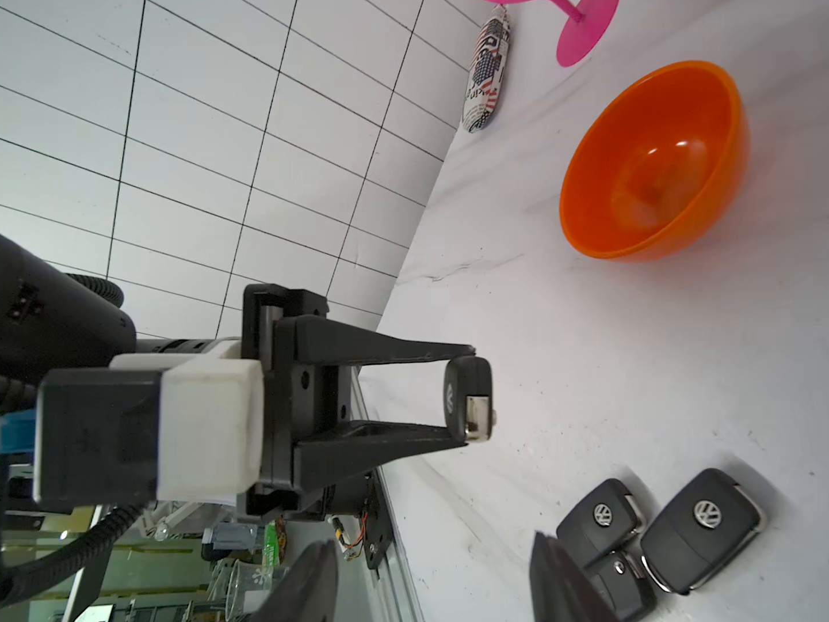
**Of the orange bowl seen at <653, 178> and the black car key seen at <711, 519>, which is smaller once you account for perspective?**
black car key

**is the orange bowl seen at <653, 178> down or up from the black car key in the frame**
up

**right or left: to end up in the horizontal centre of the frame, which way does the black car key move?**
left

